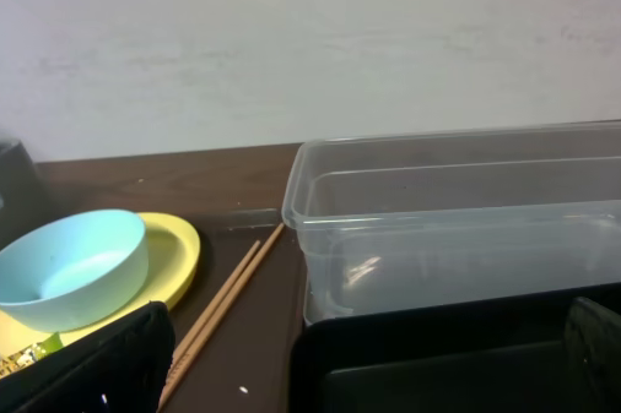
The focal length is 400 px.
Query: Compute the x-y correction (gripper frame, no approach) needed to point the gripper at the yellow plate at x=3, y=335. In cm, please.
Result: 28.4 cm left; 16.2 cm down.
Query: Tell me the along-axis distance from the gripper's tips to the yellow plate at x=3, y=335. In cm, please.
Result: ~16.2 cm.
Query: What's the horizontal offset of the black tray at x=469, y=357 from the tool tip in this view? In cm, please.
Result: 7.2 cm right.
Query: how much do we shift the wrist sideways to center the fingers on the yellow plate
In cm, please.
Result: 28.4 cm left.
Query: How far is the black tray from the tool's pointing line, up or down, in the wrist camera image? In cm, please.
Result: 14.1 cm down.
